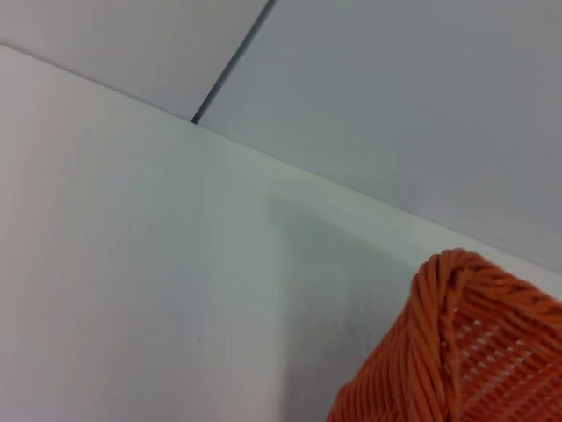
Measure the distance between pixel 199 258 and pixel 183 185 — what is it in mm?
46

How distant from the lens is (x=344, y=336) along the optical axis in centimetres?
30.0

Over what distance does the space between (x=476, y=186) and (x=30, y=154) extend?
28.9cm

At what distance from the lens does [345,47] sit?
0.283m

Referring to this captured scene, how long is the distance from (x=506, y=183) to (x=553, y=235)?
0.286 feet

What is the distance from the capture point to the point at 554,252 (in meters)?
0.453

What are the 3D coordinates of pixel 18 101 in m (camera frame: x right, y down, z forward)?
(-0.127, -0.055, 0.266)

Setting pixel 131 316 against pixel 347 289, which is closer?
pixel 131 316

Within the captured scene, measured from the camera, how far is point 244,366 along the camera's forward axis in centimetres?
25.4

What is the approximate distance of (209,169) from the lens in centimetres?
31.6

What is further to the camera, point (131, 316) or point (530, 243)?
point (530, 243)

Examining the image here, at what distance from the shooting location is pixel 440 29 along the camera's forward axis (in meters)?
0.273

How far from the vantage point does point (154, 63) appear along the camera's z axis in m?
0.292

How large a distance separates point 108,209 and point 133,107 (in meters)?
0.077

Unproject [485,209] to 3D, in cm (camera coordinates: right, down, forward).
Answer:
(15.9, -0.3, 40.7)

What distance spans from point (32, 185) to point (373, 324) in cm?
20.0

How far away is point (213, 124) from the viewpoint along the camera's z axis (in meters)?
0.336

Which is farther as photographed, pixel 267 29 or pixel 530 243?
pixel 530 243

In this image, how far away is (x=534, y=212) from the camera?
0.407 metres

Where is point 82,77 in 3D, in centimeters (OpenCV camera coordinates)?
(-10.8, -7.6, 30.1)

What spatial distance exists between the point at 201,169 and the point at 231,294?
3.16 inches
